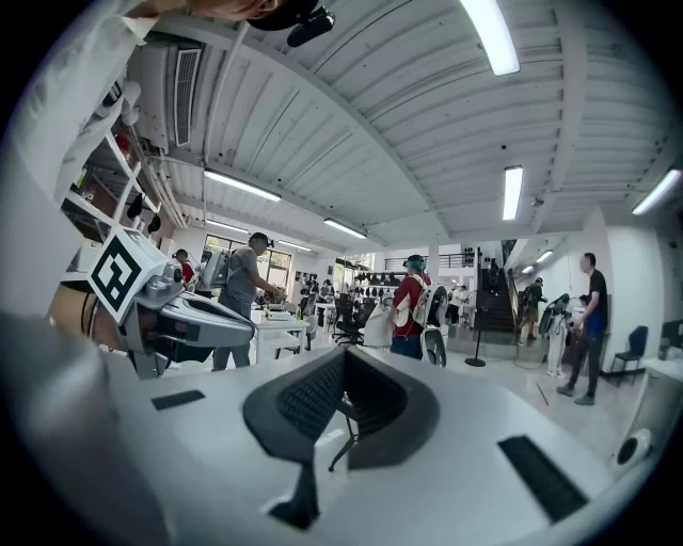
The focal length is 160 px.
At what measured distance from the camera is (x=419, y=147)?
1509mm

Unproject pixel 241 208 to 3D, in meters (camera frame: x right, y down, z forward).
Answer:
(-2.687, -1.511, 3.487)

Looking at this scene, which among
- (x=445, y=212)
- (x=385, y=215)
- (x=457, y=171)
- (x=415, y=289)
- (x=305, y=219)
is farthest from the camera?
(x=305, y=219)

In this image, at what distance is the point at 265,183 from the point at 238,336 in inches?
119.96

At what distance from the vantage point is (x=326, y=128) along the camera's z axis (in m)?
1.43

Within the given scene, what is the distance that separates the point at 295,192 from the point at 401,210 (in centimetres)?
211.0

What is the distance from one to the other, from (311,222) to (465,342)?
15.785 feet

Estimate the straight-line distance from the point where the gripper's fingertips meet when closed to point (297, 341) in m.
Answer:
1.83

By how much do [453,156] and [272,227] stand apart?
4452 millimetres

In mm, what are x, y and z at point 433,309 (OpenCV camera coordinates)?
(890, 434, 1510)

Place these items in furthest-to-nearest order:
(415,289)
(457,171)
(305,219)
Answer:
(305,219) > (457,171) > (415,289)

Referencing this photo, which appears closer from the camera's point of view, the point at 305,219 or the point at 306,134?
the point at 306,134

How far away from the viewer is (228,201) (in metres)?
3.12

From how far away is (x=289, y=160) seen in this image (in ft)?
6.40

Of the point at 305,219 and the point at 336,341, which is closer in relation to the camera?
the point at 336,341

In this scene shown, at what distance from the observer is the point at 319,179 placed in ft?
7.76

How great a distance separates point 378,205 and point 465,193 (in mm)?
1564

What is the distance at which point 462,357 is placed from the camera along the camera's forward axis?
103.62 inches

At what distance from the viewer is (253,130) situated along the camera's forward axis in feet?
4.57

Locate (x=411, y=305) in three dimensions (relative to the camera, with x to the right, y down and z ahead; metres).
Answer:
(0.620, 0.367, 1.474)

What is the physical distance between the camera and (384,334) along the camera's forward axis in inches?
74.73

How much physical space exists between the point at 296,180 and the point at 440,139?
2165 millimetres

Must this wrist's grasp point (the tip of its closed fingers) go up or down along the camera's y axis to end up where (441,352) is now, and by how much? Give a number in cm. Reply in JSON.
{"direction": "down", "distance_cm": 79.7}

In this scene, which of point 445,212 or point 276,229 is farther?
point 276,229

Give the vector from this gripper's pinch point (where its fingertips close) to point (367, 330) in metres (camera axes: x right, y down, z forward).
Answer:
(0.266, 0.755, 1.881)

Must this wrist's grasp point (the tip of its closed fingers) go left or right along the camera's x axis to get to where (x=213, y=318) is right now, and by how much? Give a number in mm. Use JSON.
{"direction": "left", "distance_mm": 130}

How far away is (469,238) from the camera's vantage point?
326.3 cm
